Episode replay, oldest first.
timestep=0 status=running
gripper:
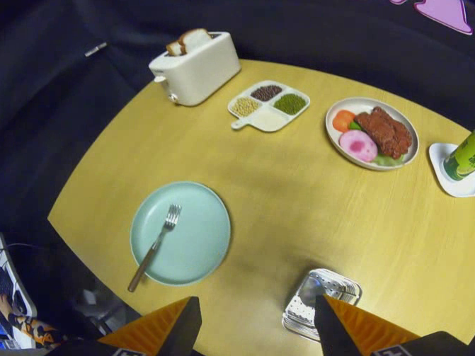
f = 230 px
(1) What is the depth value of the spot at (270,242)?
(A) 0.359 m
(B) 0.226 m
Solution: (A) 0.359 m
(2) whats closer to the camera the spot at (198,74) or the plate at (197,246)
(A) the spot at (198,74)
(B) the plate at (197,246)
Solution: (B) the plate at (197,246)
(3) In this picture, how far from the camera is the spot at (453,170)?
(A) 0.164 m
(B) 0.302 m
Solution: (B) 0.302 m
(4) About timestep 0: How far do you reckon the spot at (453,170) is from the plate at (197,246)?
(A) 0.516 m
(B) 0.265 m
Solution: (A) 0.516 m
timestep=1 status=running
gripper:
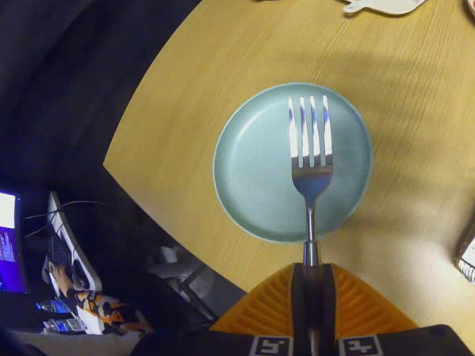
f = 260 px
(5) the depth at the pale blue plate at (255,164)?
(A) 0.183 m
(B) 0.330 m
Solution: (B) 0.330 m
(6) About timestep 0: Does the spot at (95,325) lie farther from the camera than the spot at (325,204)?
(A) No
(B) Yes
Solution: (B) Yes
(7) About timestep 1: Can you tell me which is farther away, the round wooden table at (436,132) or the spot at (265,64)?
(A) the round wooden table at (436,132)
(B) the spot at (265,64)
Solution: (B) the spot at (265,64)
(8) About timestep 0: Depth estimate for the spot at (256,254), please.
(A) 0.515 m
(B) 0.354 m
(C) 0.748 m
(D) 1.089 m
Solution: (B) 0.354 m
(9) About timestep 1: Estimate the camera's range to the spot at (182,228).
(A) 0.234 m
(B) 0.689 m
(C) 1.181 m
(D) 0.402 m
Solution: (D) 0.402 m
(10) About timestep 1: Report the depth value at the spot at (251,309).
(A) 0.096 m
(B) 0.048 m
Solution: (A) 0.096 m
